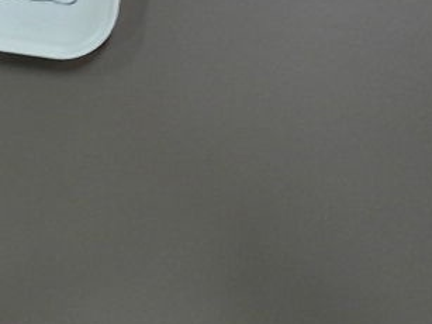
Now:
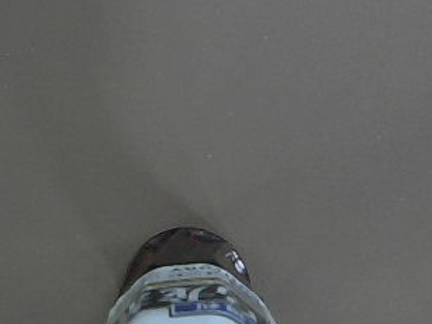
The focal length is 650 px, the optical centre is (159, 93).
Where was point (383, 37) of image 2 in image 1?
[26, 193]
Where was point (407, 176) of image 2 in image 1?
[25, 311]
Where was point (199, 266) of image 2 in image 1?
out of view
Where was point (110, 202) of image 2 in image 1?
out of view
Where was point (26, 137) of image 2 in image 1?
out of view
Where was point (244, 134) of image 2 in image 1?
out of view
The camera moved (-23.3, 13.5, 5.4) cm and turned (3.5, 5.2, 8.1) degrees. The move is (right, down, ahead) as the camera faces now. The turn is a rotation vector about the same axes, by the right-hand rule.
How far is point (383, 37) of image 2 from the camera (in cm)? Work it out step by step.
Match in image 1: (26, 193)
Lens distortion: small
Without the rotation = (26, 193) rotated by (-3.5, -5.2, -8.1) degrees = (-20, 259)
Parallax in x = -20 − 383 = -403 px
Pixels from centre = -20 − 159 = -179 px
Depth = (focal length × move right − pixels from centre × move ahead) / parallax = (650 × (-23.3) − (-179) × 5.4) / (-403) = (-15145 − (-966.6)) / (-403) = -14178.4 / (-403) = 35.2 cm
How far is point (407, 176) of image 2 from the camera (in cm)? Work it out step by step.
Match in image 1: (25, 311)
Lens distortion: small
Without the rotation = (25, 311) rotated by (-3.5, -5.2, -8.1) degrees = (-5, 383)
Parallax in x = -5 − 407 = -412 px
Pixels from centre = -5 − 159 = -164 px
Depth = (focal length × move right − pixels from centre × move ahead) / parallax = (650 × (-23.3) − (-164) × 5.4) / (-412) = (-15145 − (-885.6)) / (-412) = -14259.4 / (-412) = 34.6 cm
